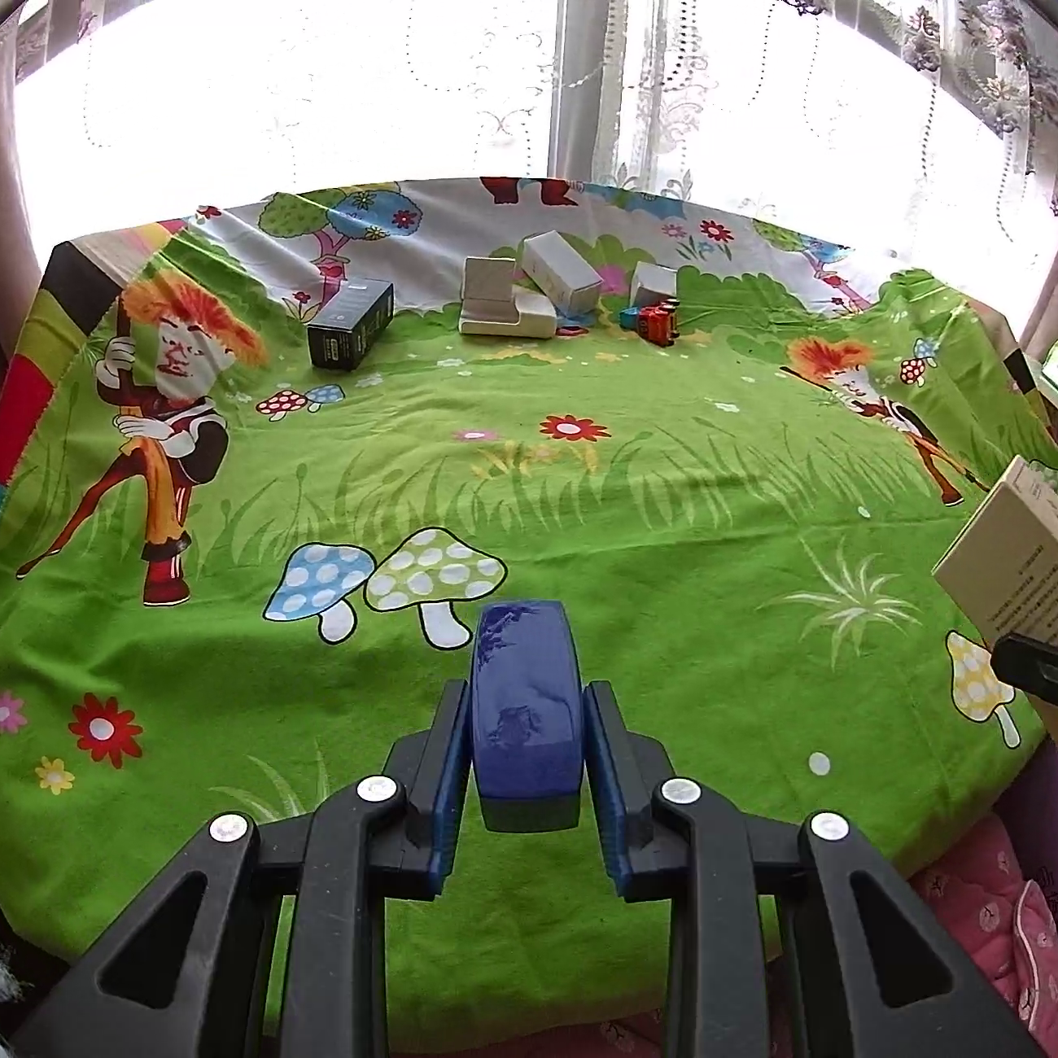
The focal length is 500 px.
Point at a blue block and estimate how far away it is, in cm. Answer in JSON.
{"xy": [526, 692], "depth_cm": 9.8}
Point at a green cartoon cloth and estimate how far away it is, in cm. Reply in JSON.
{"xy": [237, 574], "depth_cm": 20.3}
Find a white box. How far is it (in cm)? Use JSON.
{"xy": [548, 259], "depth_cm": 40.6}
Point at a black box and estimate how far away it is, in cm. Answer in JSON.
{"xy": [345, 328], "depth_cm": 31.8}
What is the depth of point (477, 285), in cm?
39.6
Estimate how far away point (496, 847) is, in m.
0.14
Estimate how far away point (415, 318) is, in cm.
40.7
